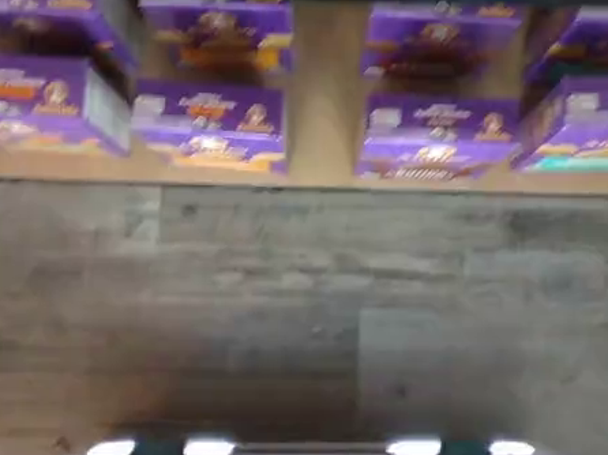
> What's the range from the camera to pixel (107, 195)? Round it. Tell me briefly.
Close to 1.02 m.
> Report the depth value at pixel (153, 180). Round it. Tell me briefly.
It's 0.96 m away.
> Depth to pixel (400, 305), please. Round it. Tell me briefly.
1.00 m, roughly.
